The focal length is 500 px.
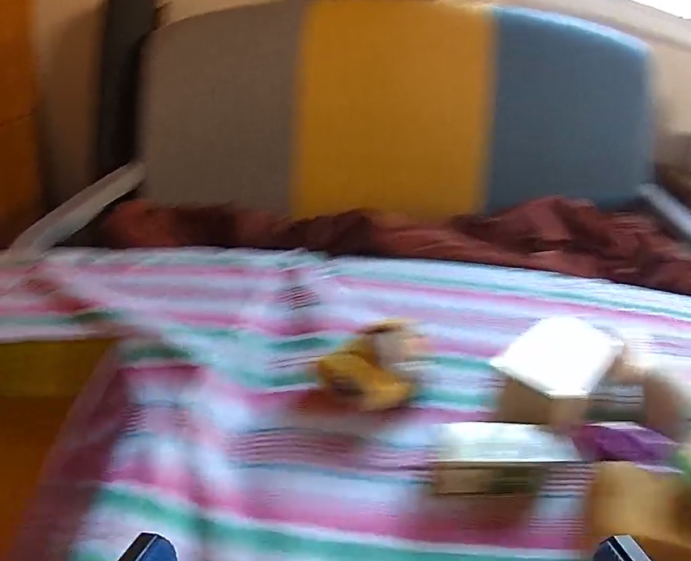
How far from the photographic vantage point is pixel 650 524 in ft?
0.637

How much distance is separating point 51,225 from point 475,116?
2.695 feet

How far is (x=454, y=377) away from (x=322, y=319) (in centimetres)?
12.3

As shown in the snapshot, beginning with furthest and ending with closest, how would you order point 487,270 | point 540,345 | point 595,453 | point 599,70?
point 599,70
point 487,270
point 540,345
point 595,453

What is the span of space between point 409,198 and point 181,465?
2.717 ft

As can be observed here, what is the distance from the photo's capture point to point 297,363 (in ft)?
1.201

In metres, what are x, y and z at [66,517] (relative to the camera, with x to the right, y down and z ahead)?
(-0.147, 0.111, 0.204)

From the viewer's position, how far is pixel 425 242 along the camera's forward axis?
55.6cm

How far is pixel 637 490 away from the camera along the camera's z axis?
0.699 ft

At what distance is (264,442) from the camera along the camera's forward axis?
293 mm

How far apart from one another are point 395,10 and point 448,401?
90.3 centimetres

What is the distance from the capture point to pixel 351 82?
0.972m

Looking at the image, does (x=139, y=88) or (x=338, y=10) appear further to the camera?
(x=139, y=88)

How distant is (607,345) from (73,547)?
0.369m

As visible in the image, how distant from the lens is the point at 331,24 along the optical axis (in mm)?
963

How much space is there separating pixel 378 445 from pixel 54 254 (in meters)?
0.529

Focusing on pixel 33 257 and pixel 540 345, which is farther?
pixel 33 257

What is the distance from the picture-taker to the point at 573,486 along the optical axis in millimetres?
258

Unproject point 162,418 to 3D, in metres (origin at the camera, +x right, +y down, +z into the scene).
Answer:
(-0.123, 0.087, 0.307)

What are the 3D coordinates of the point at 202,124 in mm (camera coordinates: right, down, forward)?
(-310, -353, 1030)

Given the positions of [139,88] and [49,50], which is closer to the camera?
[139,88]

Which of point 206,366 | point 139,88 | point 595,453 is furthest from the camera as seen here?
point 139,88

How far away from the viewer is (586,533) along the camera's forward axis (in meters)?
0.216
